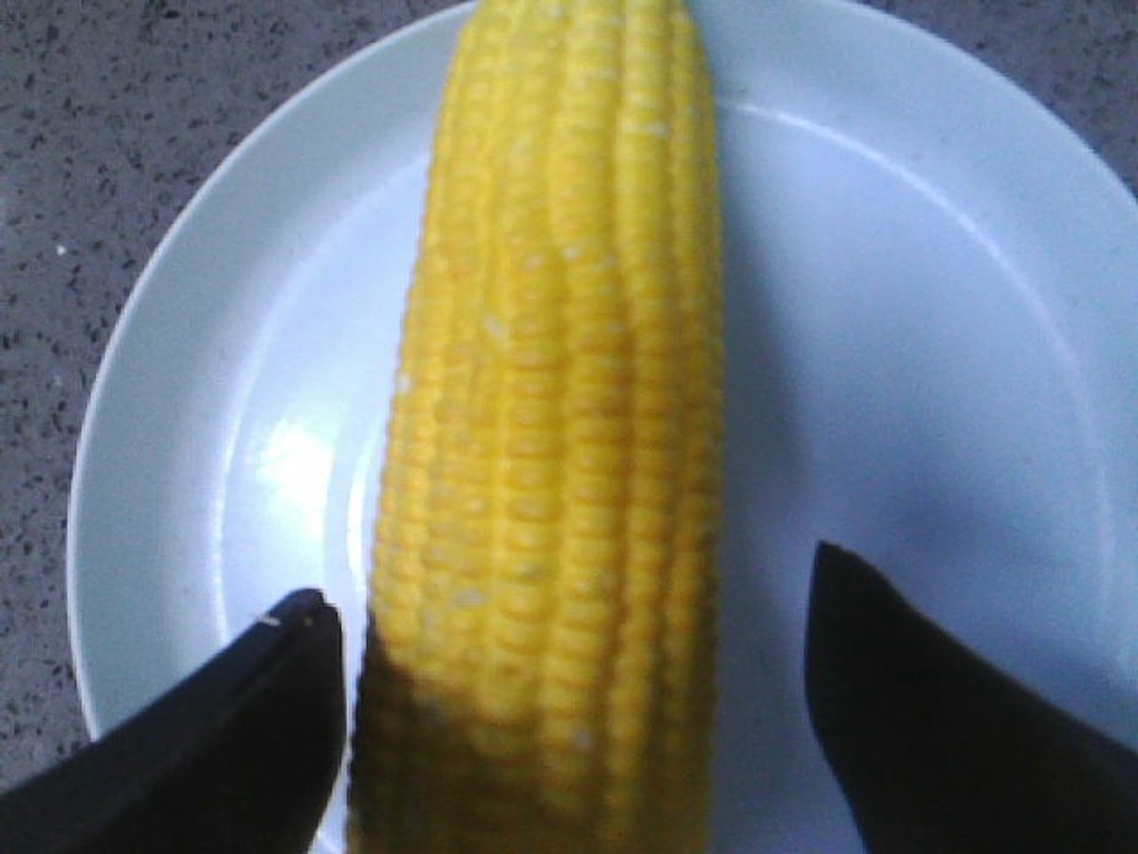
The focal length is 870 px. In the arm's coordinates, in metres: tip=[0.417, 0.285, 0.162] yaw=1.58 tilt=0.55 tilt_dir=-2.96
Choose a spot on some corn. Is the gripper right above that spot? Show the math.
Corn: pixel (536, 707)
Going straight down, the gripper lands at: (585, 646)
Error right in the picture ≈ -0.005 m
Error up in the picture ≈ -0.006 m
Picture right, in the arm's axes = (cos(yaw), sin(yaw)) = (cos(1.58), sin(1.58)) = (-0.009, 1.000)
Picture up, in the arm's axes = (-sin(yaw), cos(yaw)) = (-1.000, -0.009)
Move = error right × picture right + error up × picture up = -0.005 × (-0.009, 1.000) + (-0.006) × (-1.000, -0.009) = (0.006, -0.005) m
New position = tip + move = (0.417, 0.285) + (0.006, -0.005) = (0.423, 0.280) m
Length of the move = √(0.006² + (-0.005)²) = 0.008 m
Lined up (within 0.02 m)? 0.008 < 0.02, so yes
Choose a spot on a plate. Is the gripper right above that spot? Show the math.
Plate: pixel (934, 244)
Going straight down, the gripper lands at: (585, 646)
Error right in the picture ≈ 0.059 m
Error up in the picture ≈ 0.063 m
Picture right, in the arm's axes = (cos(yaw), sin(yaw)) = (cos(1.58), sin(1.58)) = (-0.009, 1.000)
Picture up, in the arm's axes = (-sin(yaw), cos(yaw)) = (-1.000, -0.009)
Move = error right × picture right + error up × picture up = 0.059 × (-0.009, 1.000) + 0.063 × (-1.000, -0.009) = (-0.064, 0.058) m
New position = tip + move = (0.417, 0.285) + (-0.064, 0.058) = (0.353, 0.343) m
Length of the move = √((-0.064)² + 0.058²) = 0.086 m
Lined up (within 0.02 m)? 0.086 ≥ 0.02, so no
